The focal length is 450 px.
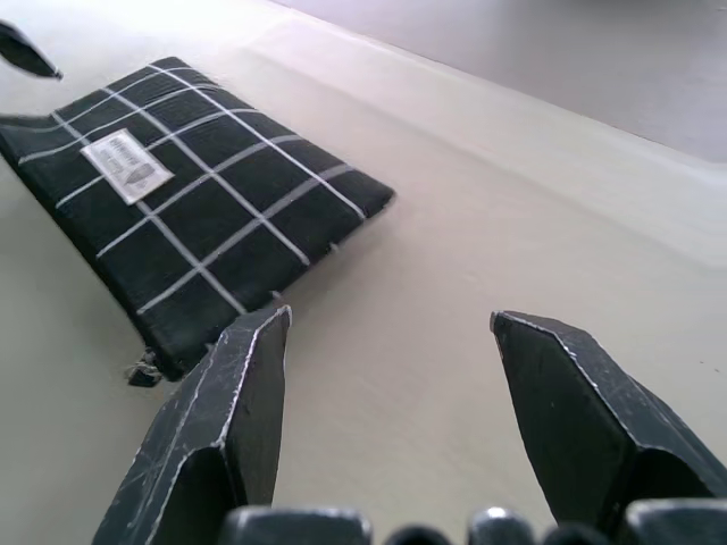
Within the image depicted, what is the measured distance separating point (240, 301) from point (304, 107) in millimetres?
154

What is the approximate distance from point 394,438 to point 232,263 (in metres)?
0.09

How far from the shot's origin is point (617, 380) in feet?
0.22

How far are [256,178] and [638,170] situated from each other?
0.18 m

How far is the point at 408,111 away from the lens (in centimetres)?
26.1

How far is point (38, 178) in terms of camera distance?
221mm

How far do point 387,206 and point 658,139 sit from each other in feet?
0.47

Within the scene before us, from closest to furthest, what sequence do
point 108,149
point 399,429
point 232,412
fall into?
point 232,412 < point 399,429 < point 108,149

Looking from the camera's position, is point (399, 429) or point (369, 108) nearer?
point (399, 429)

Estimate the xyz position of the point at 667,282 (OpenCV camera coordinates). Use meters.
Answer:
(0.128, 0.004, 0.184)

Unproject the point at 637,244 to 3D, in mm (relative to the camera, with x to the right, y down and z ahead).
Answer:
(123, -12, 195)

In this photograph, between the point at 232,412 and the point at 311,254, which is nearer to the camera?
the point at 232,412

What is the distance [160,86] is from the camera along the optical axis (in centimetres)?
26.7

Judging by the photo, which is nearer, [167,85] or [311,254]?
[311,254]

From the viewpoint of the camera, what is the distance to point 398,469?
0.501ft

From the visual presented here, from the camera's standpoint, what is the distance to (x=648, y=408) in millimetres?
62

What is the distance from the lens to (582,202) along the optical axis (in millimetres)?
209

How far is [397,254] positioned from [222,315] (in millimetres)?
82

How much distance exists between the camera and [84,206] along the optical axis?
0.21 metres

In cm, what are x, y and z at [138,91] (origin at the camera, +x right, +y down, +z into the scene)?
(-13.2, -10.9, 26.7)

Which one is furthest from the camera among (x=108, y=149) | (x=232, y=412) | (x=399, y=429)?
(x=108, y=149)

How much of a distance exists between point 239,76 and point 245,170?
129 mm

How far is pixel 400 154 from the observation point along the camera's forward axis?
0.24m
